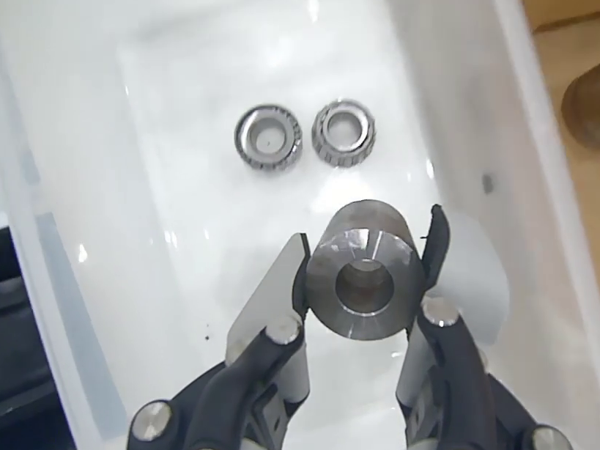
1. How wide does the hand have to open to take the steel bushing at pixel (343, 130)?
3.6 cm
